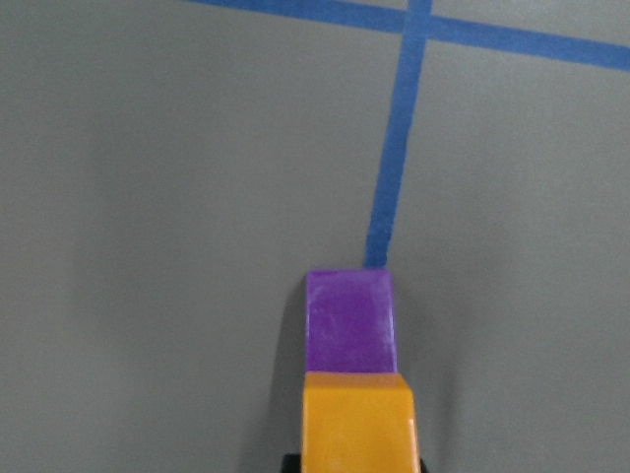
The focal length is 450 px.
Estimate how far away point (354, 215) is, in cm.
18.7
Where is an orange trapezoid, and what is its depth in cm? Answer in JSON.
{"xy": [356, 425], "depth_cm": 12.5}
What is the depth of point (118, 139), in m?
0.190
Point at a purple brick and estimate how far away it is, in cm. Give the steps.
Pixel: (351, 319)
Opposite edges: (306, 321), (394, 321)
Apparent size = 394 - 306 = 88 px
Physical size ≈ 3.2 cm
Depth = focal length * physical size / apparent size = 450 * 3.2 / 88 = 16.4 cm
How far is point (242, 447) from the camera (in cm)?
18.6
